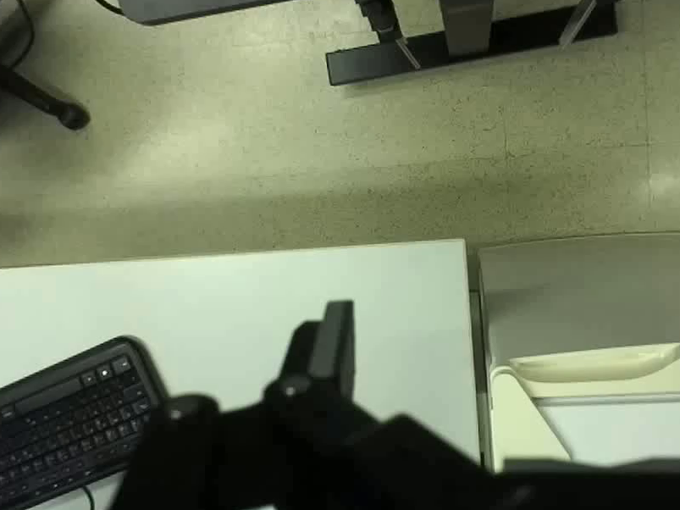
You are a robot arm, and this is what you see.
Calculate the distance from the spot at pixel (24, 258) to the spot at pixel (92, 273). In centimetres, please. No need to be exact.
I'd say 117 centimetres.
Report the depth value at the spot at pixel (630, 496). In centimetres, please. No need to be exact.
9 centimetres, roughly.
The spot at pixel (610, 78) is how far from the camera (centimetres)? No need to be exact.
Around 148 centimetres.
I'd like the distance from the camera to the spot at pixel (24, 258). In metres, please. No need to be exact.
Estimated at 1.92 metres.
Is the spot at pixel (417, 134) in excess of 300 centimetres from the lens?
no
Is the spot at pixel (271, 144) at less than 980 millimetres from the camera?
no
